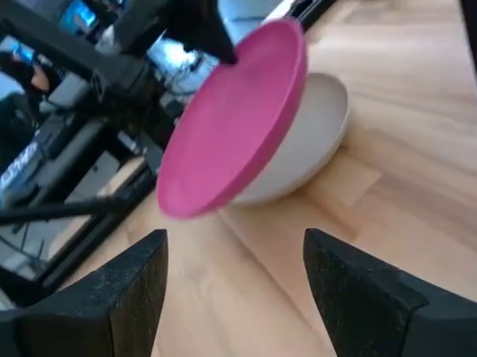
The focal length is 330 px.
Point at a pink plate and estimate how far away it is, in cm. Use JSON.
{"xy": [244, 105], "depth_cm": 31.4}
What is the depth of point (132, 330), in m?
0.070
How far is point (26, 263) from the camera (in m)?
0.597
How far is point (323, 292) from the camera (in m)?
0.092
